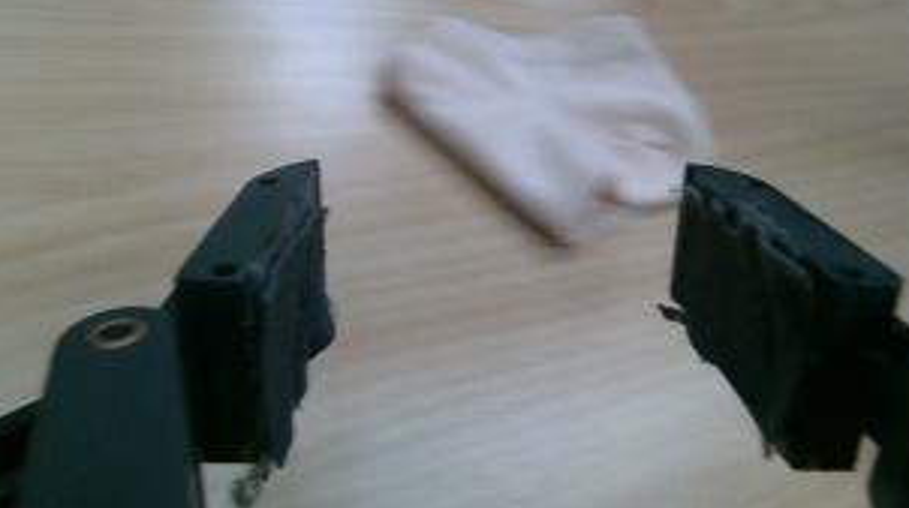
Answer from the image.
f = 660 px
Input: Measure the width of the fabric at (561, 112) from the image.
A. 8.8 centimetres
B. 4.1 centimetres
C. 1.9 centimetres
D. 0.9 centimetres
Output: A.
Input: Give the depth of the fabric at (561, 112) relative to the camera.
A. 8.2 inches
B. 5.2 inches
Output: A.
